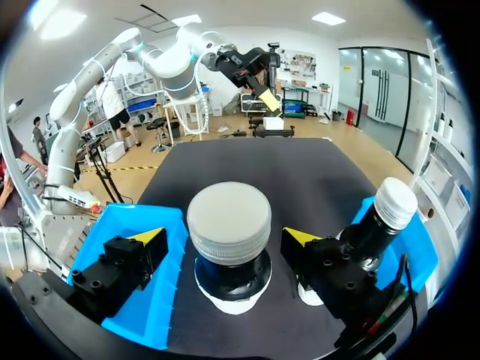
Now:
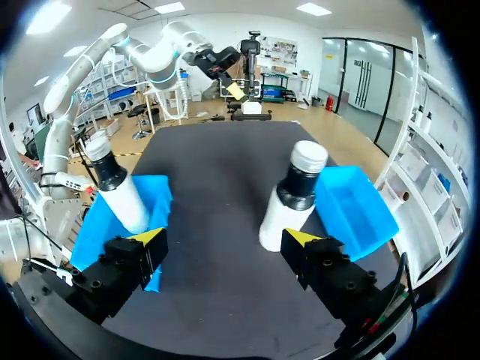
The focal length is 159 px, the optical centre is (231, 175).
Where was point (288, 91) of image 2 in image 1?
[309, 105]
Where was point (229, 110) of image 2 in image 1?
[250, 126]
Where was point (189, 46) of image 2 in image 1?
[209, 46]
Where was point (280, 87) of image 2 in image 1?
[300, 101]
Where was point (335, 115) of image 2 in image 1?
[356, 129]
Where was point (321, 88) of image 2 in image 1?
[341, 101]
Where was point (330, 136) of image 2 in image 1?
[353, 152]
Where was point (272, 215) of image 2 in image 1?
hidden
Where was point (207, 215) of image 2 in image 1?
hidden
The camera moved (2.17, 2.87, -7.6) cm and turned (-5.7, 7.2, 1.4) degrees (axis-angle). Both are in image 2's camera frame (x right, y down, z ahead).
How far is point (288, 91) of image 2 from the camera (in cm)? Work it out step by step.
Match in image 1: (309, 105)
Lens distortion: too large to triangulate
Depth by eye ≈ 368.5 cm
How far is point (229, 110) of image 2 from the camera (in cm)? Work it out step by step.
Match in image 1: (250, 126)
Lens distortion: small
Without the rotation = (250, 126) rotated by (5.7, -7.2, -1.4) degrees = (229, 108)
Disparity in y = 108 − 110 = -2 px, too small to triangulate
Depth by eye ≈ 295.1 cm
